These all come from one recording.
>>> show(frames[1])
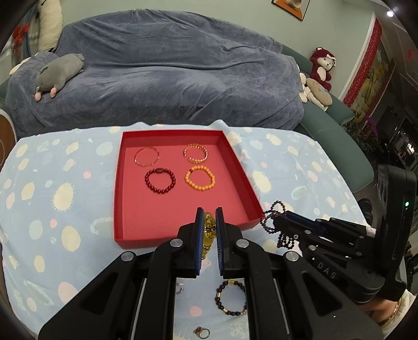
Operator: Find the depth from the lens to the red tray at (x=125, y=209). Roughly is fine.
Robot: 254 millimetres or so.
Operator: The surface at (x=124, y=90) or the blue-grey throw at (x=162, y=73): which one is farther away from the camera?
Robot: The more distant is the blue-grey throw at (x=162, y=73).
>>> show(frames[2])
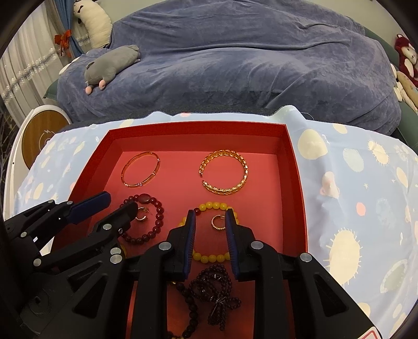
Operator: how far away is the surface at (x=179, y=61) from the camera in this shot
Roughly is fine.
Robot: 663 millimetres or so.
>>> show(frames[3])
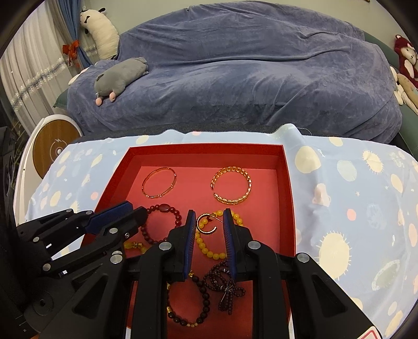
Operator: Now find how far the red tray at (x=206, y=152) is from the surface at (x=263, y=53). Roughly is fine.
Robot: I get 945 millimetres.
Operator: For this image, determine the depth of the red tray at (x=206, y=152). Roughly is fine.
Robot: Somewhere near 232 millimetres.
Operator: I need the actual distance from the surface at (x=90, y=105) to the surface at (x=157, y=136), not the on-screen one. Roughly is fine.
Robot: Best guess: 903 millimetres.
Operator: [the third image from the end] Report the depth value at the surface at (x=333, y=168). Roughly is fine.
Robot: Close to 544 millimetres.
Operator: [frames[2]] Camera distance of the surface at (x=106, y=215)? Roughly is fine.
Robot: Roughly 175 millimetres from the viewpoint.
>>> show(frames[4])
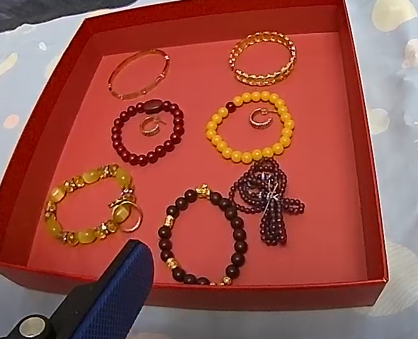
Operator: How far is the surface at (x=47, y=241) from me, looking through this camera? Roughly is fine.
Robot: About 272 millimetres.
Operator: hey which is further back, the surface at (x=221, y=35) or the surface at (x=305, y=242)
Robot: I think the surface at (x=221, y=35).
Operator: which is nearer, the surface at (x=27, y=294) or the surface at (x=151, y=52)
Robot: The surface at (x=27, y=294) is nearer the lens.
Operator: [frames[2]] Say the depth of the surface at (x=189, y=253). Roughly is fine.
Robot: About 79 millimetres from the camera.
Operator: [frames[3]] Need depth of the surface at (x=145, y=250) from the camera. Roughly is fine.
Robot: Looks like 183 millimetres.
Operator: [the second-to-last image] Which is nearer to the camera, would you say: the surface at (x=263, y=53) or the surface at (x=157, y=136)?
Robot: I'd say the surface at (x=157, y=136).
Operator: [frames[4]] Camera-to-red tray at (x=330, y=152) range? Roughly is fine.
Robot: It's about 252 millimetres away.
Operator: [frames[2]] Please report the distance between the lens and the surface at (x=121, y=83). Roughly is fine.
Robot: About 667 millimetres from the camera.
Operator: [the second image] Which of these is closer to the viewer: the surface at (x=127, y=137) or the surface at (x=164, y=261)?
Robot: The surface at (x=164, y=261) is closest.
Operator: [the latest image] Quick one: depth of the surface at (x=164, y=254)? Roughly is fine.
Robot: I'd estimate 240 millimetres.
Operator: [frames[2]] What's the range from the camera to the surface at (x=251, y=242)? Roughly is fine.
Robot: 78 millimetres.
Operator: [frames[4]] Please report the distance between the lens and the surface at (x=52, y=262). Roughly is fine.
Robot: It's 262 millimetres away.
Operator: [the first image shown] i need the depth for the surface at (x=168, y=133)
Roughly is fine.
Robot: It's roughly 357 millimetres from the lens.
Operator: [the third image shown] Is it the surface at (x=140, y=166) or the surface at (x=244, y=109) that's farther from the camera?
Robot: Farther: the surface at (x=244, y=109)
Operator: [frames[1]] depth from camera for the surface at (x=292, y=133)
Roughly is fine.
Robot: About 621 millimetres from the camera.
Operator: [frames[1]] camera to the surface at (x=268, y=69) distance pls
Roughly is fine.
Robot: About 1101 millimetres.
